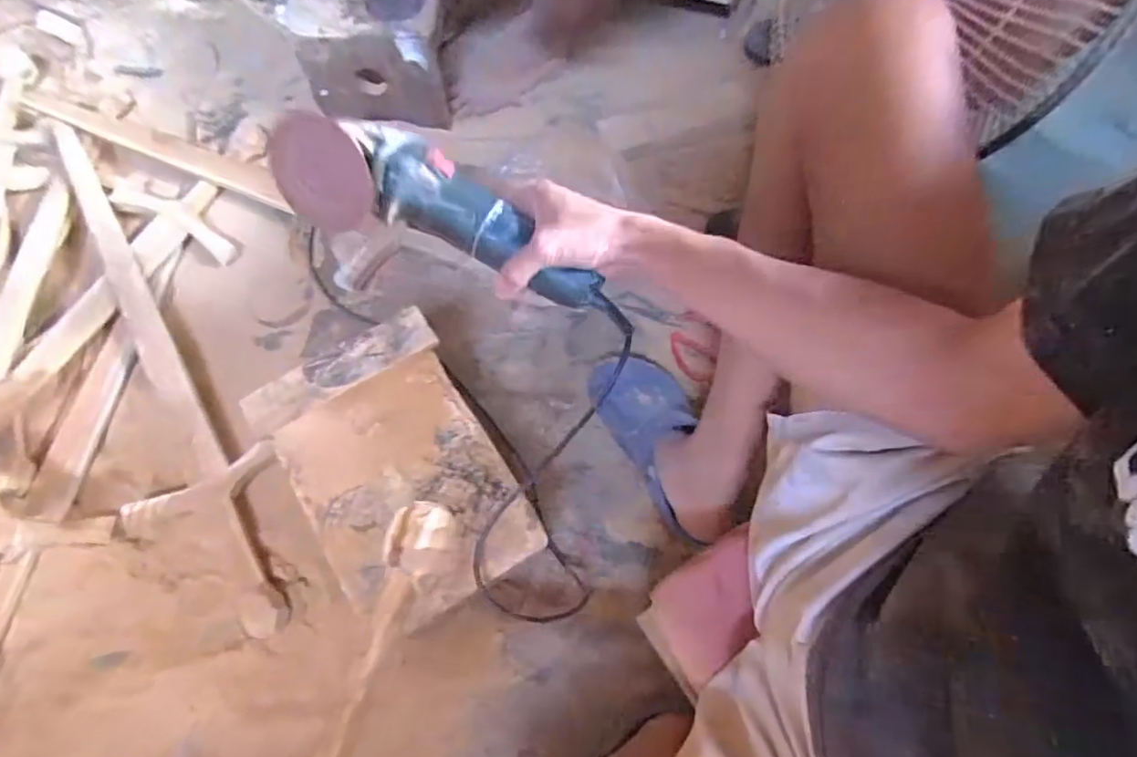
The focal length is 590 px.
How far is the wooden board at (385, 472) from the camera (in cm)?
65.0
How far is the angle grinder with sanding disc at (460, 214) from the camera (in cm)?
52.5
